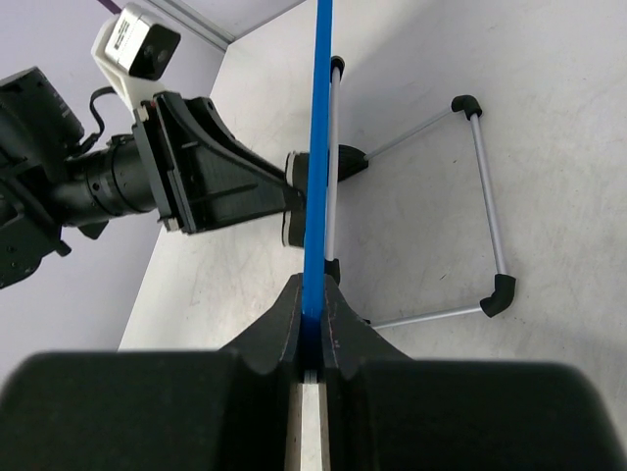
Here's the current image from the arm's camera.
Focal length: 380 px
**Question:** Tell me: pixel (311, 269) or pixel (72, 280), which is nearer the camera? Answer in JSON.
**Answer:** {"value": "pixel (311, 269)"}

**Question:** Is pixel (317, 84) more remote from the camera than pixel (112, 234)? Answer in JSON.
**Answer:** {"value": false}

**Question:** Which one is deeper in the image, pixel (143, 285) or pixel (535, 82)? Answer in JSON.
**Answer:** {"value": "pixel (143, 285)"}

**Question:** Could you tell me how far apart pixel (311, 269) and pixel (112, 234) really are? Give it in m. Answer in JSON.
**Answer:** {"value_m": 0.725}

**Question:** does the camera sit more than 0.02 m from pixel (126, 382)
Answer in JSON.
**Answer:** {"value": true}

